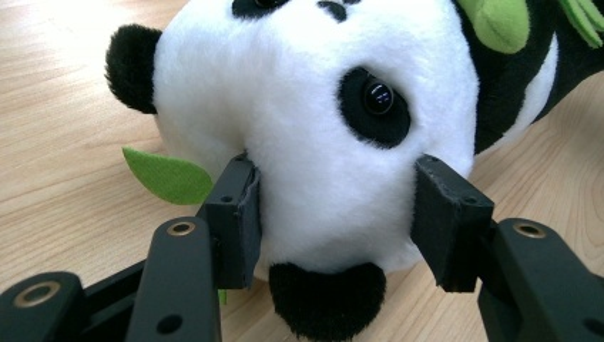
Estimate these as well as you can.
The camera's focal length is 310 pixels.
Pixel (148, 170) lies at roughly 119 millimeters from the camera.
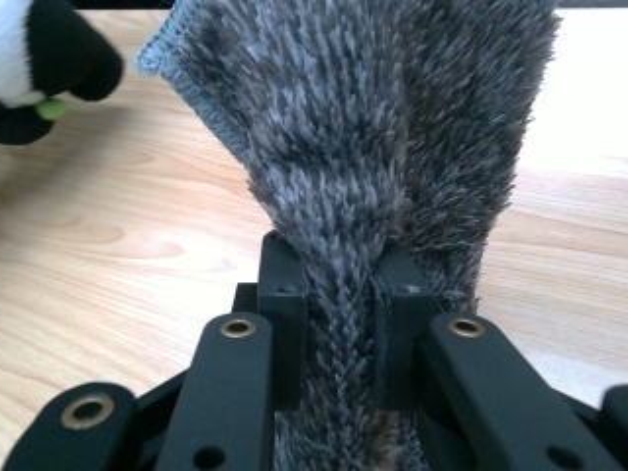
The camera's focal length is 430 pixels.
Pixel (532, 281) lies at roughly 203 millimeters from the camera.
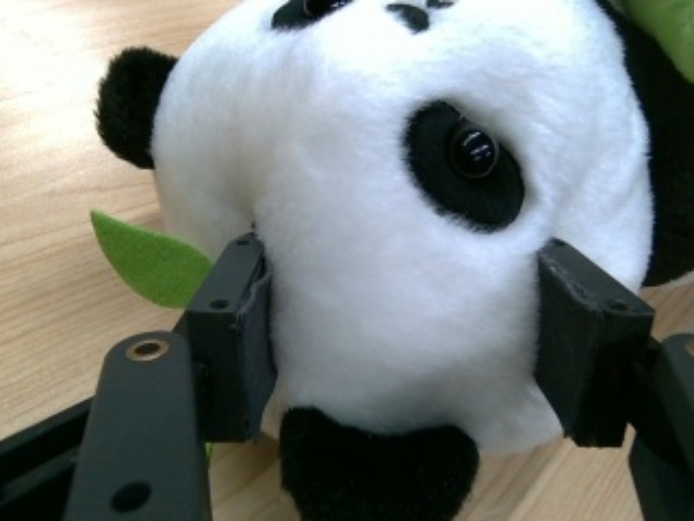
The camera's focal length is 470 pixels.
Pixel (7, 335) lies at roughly 131 millimeters from the camera.
